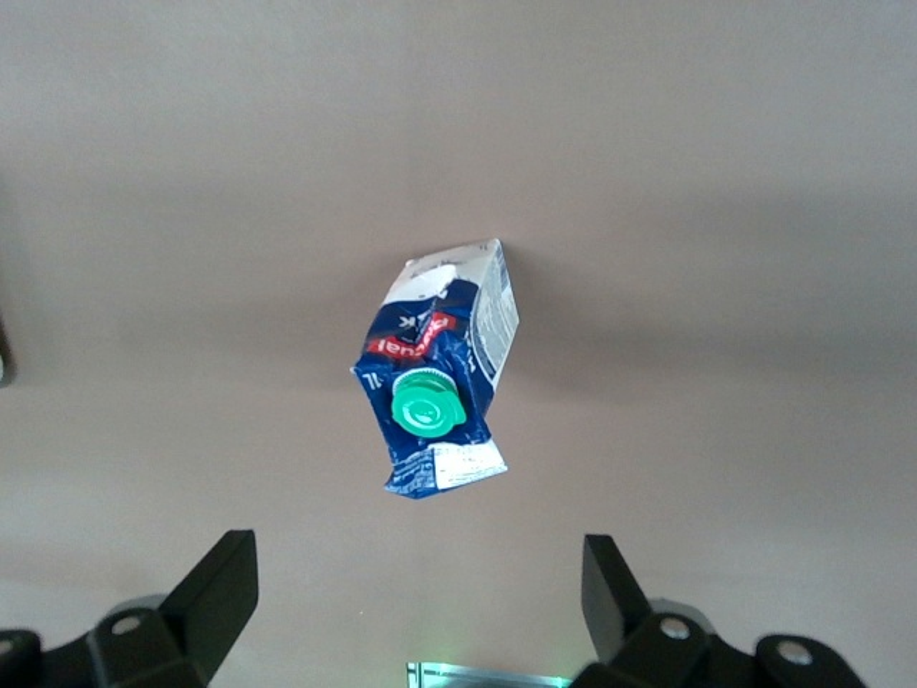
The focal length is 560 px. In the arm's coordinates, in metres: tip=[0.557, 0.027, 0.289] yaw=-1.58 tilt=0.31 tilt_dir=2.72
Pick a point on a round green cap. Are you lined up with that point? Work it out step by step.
Round green cap: at (427, 409)
Going straight down, the gripper lands at: (464, 387)
Error right in the image ~ -0.016 m
Error up in the image ~ -0.008 m
Image right, in the arm's axes = (cos(yaw), sin(yaw)) = (cos(-1.58), sin(-1.58)) = (-0.009, -1.000)
Image up, in the arm's axes = (-sin(yaw), cos(yaw)) = (1.000, -0.009)
Move = error right * image right + error up * image up = -0.016 * (-0.009, -1.000) + (-0.008) * (1.000, -0.009) = (-0.008, 0.016) m
Target = tip + move = (0.557, 0.027) + (-0.008, 0.016) = (0.549, 0.043) m
Length of the move = sqrt((-0.008)**2 + 0.016**2) = 0.018 m
Lined up (within 0.02 m)? 0.018 < 0.02, so yes
